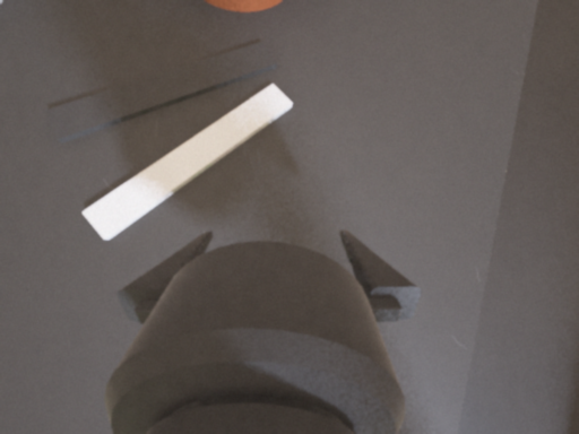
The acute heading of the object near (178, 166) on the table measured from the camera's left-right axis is 43°.
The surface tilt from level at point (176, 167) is 0°.
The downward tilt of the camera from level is 75°.
